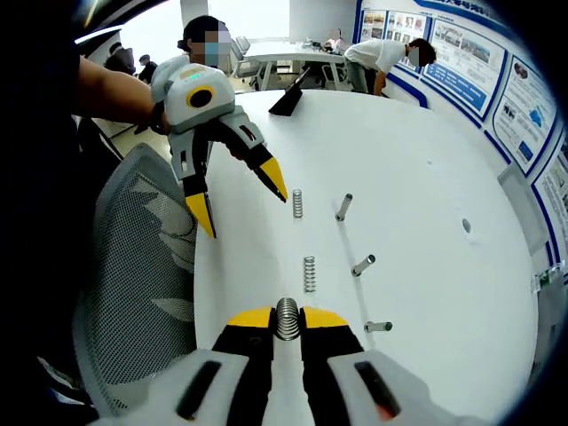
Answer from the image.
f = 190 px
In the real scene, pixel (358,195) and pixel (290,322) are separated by 29.0 cm, point to point.
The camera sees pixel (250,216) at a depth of 31.0 cm.
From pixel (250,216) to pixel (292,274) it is 12.0 cm.
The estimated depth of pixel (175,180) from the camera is 28.9 cm.
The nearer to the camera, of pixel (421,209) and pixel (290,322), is pixel (290,322).
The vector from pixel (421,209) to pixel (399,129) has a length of 34.8 cm.
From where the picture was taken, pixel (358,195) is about 33.5 cm away.
